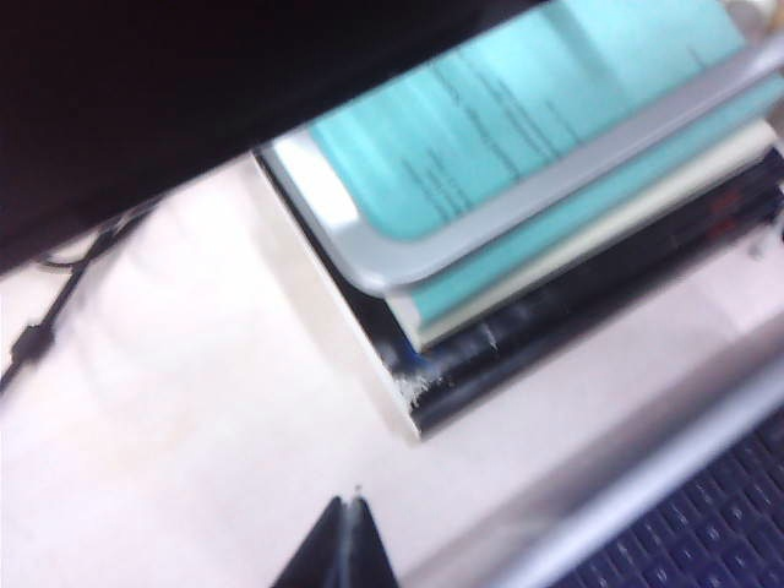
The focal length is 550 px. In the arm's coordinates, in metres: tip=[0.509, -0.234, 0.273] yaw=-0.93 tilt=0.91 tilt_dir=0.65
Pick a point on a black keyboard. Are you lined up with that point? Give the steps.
Black keyboard: pixel (714, 535)
Where the gripper would land if it went straight down: (383, 530)
Gap right in the picture: about 0.180 m
Gap up in the picture: about 0.002 m
Picture right, in the arm's axes = (cos(yaw), sin(yaw)) = (cos(-0.93), sin(-0.93)) = (0.598, -0.802)
Picture up, in the arm's axes = (-sin(yaw), cos(yaw)) = (0.802, 0.598)
Move = gap right * picture right + gap up * picture up = 0.180 * (0.598, -0.802) + 0.002 * (0.802, 0.598) = (0.109, -0.143) m
Target = tip + move = (0.509, -0.234) + (0.109, -0.143) = (0.618, -0.377) m
Length of the move = sqrt(0.109^2 + (-0.143)^2) = 0.180 m
Lined up (within 0.02 m)? 0.180 >= 0.02, so no
